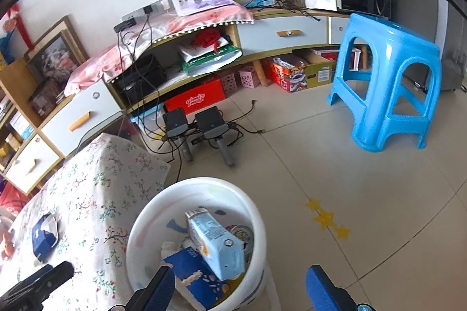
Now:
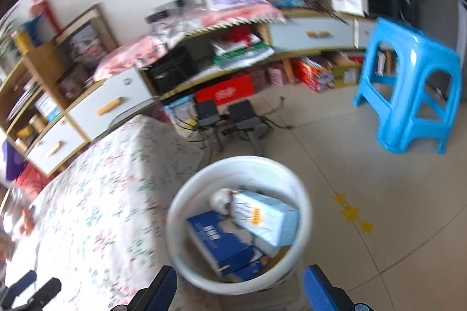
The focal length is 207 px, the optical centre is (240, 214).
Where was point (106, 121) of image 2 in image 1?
[77, 137]
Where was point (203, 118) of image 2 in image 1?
[171, 129]
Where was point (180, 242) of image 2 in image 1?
[140, 269]
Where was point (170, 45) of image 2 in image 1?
[136, 55]
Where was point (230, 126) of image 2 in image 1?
[199, 135]
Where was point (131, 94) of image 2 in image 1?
[100, 108]
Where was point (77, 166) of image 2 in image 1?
[48, 189]
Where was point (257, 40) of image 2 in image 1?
[226, 43]
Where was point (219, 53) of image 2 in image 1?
[187, 59]
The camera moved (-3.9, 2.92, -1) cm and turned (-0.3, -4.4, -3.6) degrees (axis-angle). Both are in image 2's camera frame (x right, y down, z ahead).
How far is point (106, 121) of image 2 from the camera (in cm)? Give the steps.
Same point in image 1: (77, 137)
Lens distortion: too large to triangulate
Depth ~ 70.4 cm
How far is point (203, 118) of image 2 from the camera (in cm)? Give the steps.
Same point in image 1: (171, 129)
Lens distortion: too large to triangulate
Depth ~ 71.5 cm
